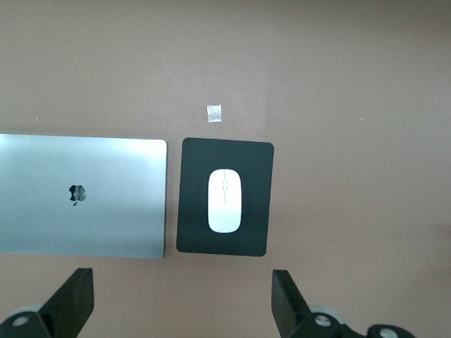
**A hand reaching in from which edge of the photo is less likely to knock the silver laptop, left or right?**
right

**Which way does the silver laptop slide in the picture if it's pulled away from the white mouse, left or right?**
left

